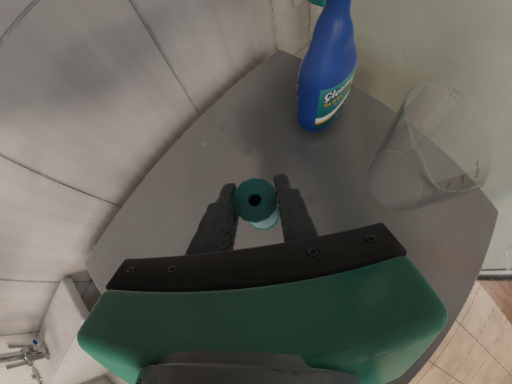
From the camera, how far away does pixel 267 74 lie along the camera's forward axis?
361mm

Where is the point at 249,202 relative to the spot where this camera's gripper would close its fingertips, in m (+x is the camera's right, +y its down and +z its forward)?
(-0.006, 0.008, -0.025)

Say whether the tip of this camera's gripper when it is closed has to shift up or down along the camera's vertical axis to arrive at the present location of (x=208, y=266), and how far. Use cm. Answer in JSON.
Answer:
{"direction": "down", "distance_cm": 2.6}

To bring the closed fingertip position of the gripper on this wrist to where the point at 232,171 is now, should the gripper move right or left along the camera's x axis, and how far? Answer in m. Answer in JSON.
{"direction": "left", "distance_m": 0.035}

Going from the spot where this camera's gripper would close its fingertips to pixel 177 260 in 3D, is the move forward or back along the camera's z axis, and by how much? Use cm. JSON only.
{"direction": "back", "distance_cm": 11.0}

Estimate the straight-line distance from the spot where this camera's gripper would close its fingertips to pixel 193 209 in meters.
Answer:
0.154

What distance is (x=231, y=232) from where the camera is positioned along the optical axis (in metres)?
0.136

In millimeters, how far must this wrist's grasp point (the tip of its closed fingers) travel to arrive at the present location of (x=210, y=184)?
145

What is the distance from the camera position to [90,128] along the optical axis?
22.6cm

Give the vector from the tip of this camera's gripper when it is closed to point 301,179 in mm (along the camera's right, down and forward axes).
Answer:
(63, -17, 109)

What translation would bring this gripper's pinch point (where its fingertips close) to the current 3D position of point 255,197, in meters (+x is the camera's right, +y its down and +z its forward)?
(-0.001, 0.004, -0.025)

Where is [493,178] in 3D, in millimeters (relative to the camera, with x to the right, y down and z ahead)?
(766, -44, 379)

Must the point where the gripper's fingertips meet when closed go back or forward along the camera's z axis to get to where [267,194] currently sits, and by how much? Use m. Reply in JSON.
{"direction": "back", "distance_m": 0.030}

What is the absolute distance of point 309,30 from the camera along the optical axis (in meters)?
0.423

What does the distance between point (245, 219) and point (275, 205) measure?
0.078 ft

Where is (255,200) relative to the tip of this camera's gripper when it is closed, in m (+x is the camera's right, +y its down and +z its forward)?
(-0.001, 0.007, -0.025)

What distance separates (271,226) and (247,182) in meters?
0.066

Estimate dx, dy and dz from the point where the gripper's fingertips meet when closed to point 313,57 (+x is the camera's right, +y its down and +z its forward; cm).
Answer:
(6.1, -14.4, 0.7)

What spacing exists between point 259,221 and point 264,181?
0.030m

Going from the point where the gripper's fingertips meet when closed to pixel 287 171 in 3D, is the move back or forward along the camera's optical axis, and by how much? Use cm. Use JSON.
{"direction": "forward", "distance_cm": 11.6}
